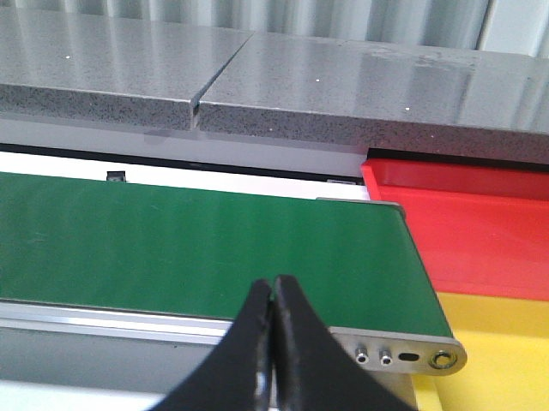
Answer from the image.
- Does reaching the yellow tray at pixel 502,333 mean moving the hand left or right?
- Going by the photo, right.
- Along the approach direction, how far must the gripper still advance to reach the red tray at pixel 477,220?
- I'd say 35.9 cm.
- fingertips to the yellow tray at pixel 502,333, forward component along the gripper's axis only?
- I'd say 18.4 cm.
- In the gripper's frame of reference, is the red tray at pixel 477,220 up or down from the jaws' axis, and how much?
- Move 13.0 cm down.
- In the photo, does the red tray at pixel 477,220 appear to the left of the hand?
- no
